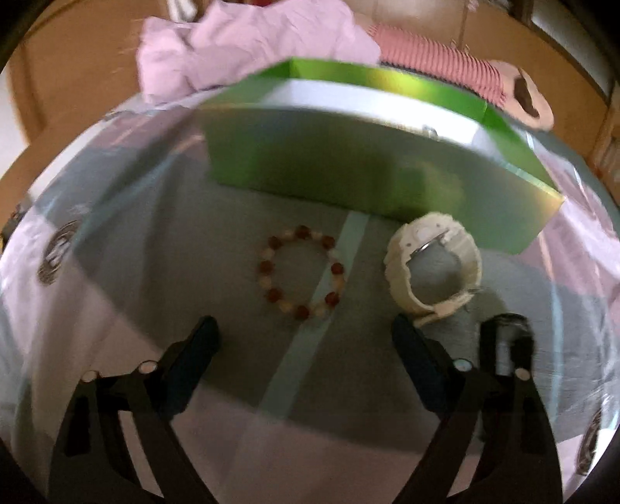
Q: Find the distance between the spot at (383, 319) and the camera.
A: 5 in
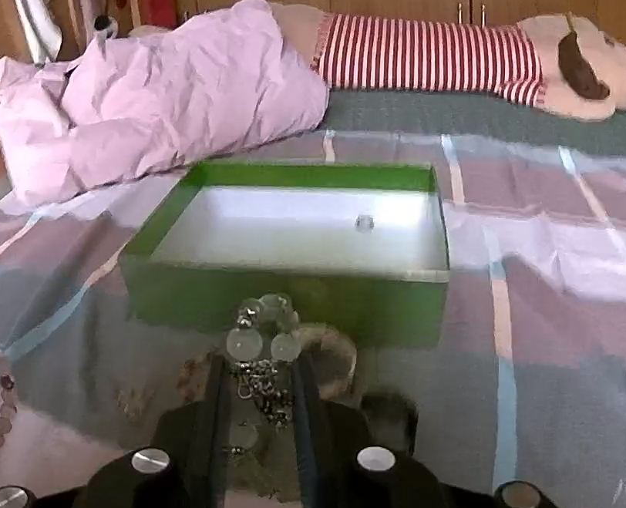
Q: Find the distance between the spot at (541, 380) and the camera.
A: 13 in
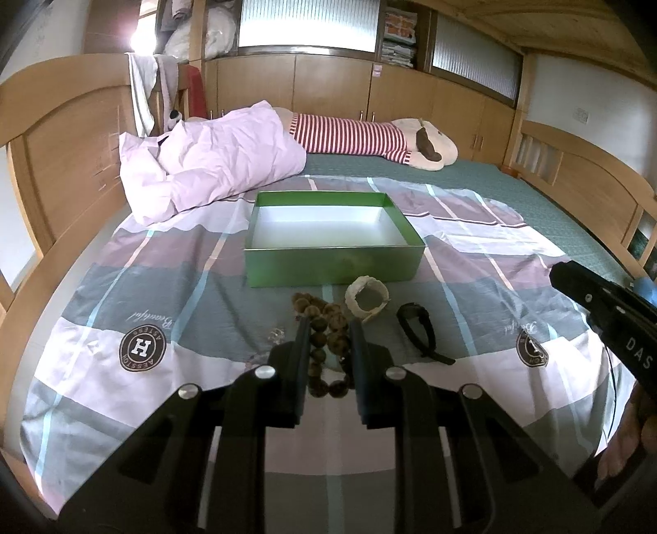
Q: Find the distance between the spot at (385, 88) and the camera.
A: 42 in
